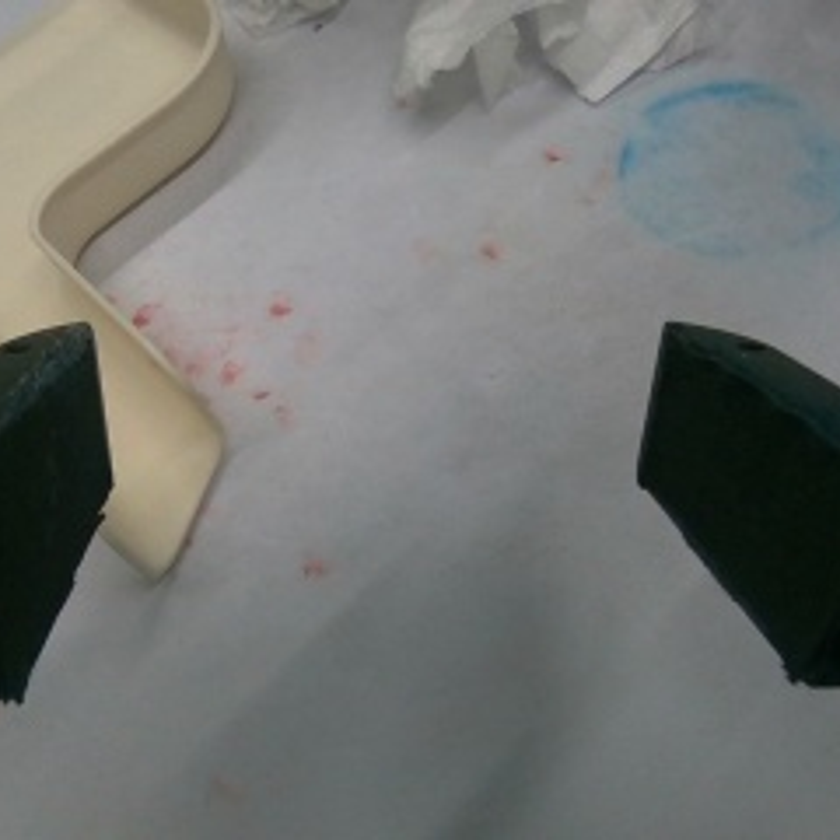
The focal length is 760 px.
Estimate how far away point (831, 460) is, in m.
0.07
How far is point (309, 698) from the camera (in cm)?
12.0
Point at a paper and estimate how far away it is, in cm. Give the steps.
Pixel: (607, 40)
Edges: (407, 52), (694, 52)
Apparent span = 694 − 407 = 287 px
True span ≈ 6.6 cm
Depth = focal length × true span ÷ apparent span = 760 × 6.6 ÷ 287 = 17.5 cm
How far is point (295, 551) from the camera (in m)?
0.13
